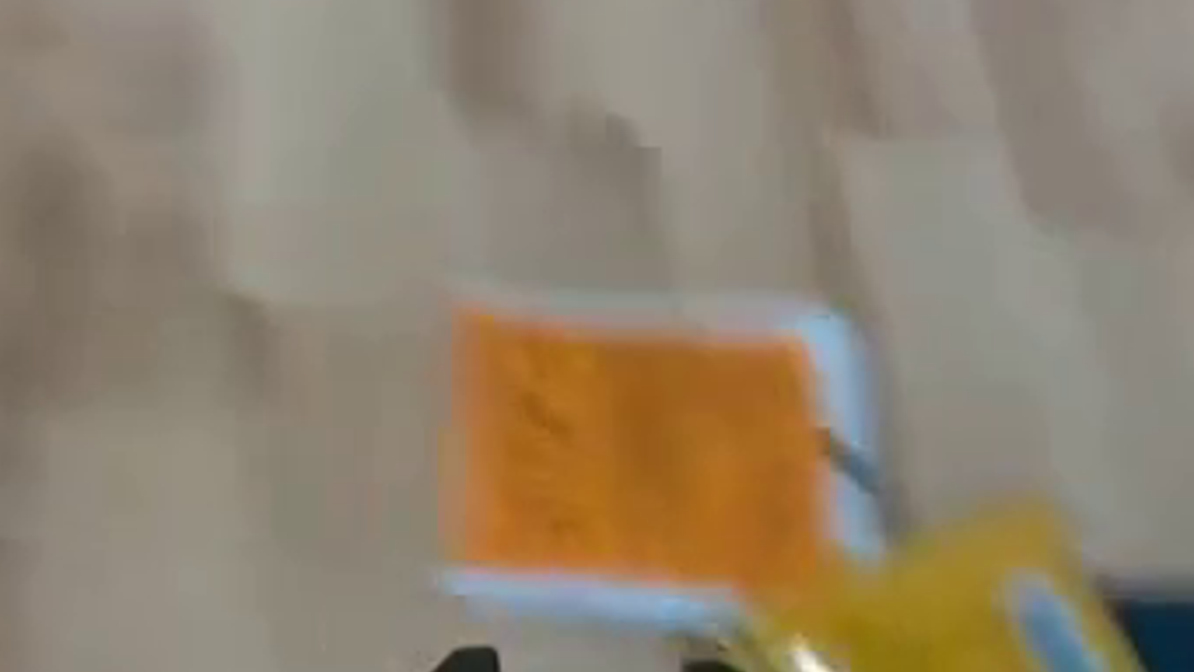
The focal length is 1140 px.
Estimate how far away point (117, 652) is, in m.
0.188
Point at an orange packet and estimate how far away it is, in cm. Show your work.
Pixel: (642, 453)
Opposite edges: (446, 461), (877, 468)
Span in the image = sqrt((877 - 446)**2 + (468 - 461)**2) = 431 px
Real span ~ 8.6 cm
Depth = focal length * real span / span in the image = 1140 * 8.6 / 431 = 22.7 cm
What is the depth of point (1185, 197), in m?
0.265
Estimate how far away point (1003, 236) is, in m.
0.252
